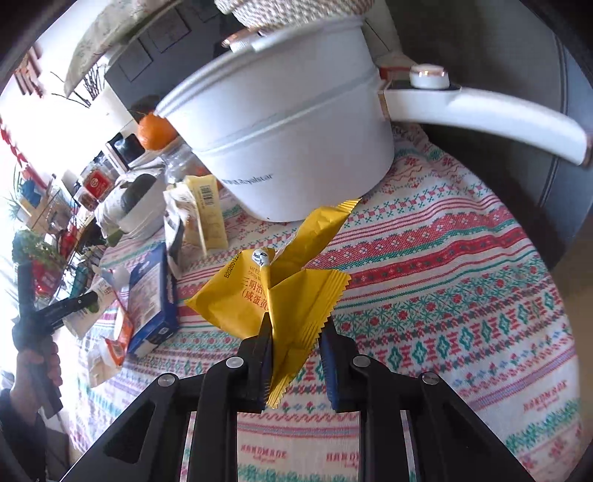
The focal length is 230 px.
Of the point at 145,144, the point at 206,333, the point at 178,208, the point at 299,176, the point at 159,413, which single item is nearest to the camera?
the point at 159,413

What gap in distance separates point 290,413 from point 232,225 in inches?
9.26

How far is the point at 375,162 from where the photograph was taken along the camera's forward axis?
0.640ft

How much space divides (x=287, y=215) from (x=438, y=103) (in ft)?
0.574

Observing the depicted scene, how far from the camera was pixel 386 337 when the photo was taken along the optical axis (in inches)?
5.69

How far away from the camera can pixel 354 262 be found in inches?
7.46

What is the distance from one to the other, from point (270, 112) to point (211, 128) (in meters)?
0.050

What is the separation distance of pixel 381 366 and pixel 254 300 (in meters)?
0.084

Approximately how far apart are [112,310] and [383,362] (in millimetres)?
456

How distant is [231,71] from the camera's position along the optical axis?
103 mm

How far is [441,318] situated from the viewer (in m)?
0.133

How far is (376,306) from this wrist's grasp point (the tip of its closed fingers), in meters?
0.065

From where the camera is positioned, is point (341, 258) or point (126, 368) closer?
point (341, 258)

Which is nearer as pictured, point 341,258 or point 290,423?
point 290,423

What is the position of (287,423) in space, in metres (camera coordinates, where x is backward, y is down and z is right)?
(-0.136, 0.118, -0.008)

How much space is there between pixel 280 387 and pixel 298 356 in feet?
0.061

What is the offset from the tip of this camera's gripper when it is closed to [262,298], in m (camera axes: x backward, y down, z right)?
(-0.002, -0.015, -0.022)

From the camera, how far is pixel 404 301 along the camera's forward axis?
0.503 feet

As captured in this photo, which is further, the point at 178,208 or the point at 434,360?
the point at 178,208

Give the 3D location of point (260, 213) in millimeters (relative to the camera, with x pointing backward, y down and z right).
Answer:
(-236, -50, -40)

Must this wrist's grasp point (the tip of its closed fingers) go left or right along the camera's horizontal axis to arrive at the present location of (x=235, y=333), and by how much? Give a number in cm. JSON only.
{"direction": "left", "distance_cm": 4.0}

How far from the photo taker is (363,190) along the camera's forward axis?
207 millimetres

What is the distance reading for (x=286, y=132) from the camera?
146 millimetres

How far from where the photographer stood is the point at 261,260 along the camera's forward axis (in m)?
0.131

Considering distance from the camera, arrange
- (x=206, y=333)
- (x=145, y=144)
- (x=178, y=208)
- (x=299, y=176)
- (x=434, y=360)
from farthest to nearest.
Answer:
(x=145, y=144), (x=178, y=208), (x=206, y=333), (x=299, y=176), (x=434, y=360)

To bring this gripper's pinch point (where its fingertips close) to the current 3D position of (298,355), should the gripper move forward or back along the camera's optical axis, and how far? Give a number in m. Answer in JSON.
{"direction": "back", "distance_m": 0.032}

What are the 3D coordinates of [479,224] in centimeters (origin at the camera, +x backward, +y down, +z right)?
(-15.3, -3.2, 16.1)
